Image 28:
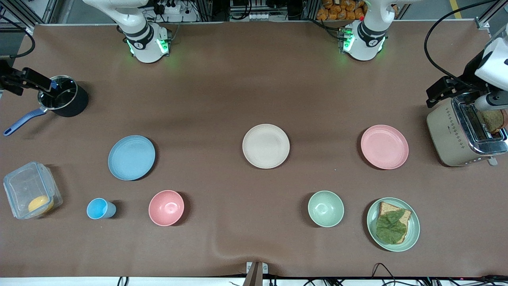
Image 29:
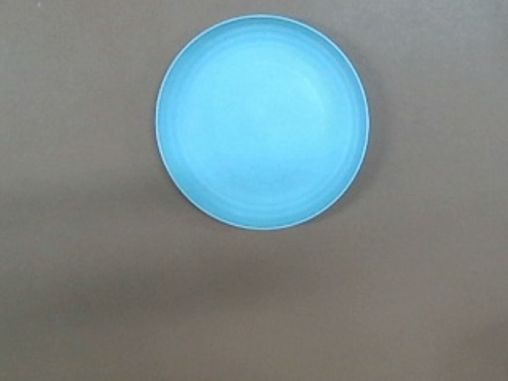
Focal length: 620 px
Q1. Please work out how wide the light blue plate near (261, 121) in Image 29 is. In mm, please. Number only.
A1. 203

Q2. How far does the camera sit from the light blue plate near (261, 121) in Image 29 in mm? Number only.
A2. 591

